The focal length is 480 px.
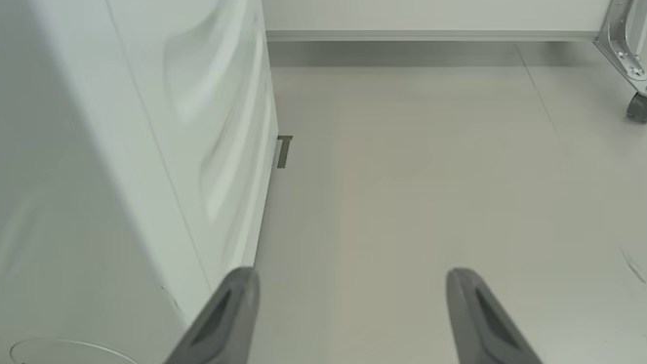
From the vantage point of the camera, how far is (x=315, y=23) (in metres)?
0.869

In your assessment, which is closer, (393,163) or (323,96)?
(393,163)

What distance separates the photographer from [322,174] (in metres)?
0.708

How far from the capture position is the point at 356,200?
659 millimetres

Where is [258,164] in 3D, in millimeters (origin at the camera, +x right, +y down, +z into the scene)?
(-84, -22, 627)

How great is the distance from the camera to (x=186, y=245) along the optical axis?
33.3 centimetres

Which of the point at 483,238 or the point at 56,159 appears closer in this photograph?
the point at 56,159

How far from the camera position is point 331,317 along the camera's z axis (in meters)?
0.507

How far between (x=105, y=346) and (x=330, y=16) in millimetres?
673

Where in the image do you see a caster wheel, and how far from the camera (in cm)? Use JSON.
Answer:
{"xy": [641, 108], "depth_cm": 76.7}

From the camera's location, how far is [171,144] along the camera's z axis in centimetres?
31.0

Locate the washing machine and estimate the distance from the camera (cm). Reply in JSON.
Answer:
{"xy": [51, 131], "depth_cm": 23.0}

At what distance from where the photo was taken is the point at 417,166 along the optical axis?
71.4 cm

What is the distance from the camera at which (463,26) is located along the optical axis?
0.865m

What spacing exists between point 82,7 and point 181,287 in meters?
0.175

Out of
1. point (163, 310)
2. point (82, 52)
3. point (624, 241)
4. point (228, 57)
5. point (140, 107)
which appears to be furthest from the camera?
point (624, 241)

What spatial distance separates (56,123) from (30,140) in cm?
1.8

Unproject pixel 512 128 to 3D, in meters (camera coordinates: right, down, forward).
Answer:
(0.301, -0.085, 0.783)

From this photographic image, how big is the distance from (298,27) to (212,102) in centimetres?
50.8
